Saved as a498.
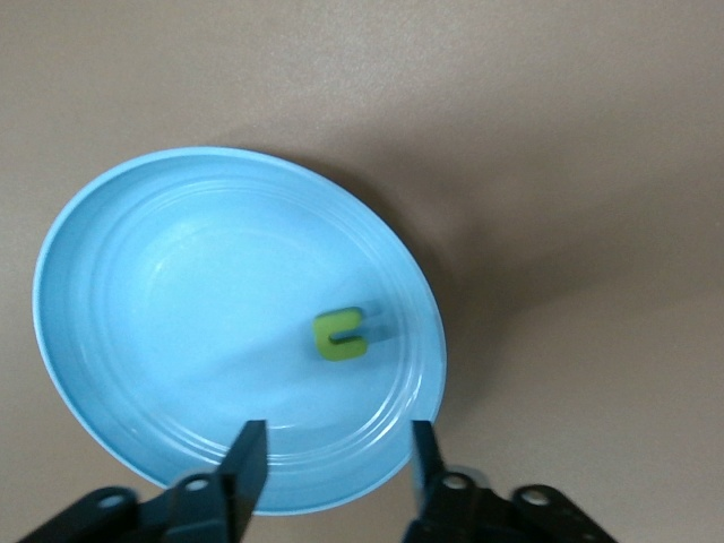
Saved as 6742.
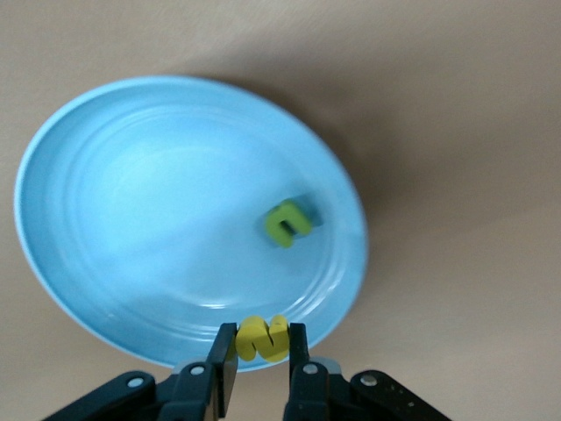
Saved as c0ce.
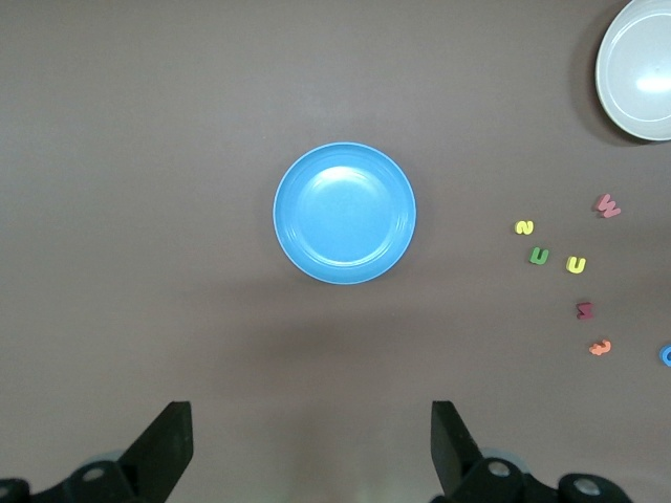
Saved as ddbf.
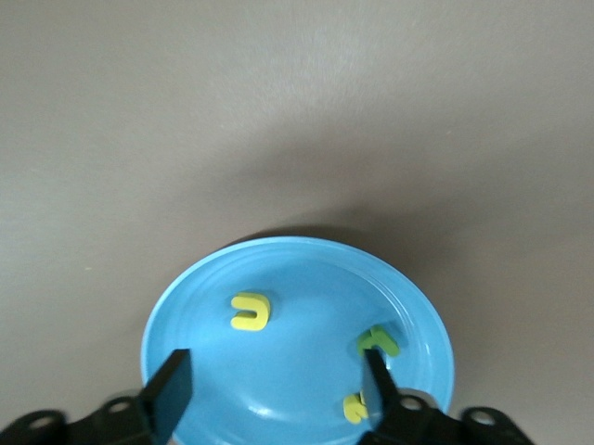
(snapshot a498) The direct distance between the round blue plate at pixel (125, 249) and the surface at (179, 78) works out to eighty-five millimetres.
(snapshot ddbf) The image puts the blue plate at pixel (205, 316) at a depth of two hundred thirty-seven millimetres.
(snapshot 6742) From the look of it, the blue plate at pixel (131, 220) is two hundred ten millimetres from the camera.
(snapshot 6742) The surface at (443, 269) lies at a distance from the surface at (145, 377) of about one hundred ninety-two millimetres.
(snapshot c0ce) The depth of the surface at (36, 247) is five hundred eighty-nine millimetres.
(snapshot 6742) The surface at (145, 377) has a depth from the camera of one hundred eleven millimetres.
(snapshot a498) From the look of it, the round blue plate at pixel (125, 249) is two hundred thirteen millimetres from the camera.
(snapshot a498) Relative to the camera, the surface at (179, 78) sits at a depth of one hundred eighty-nine millimetres.
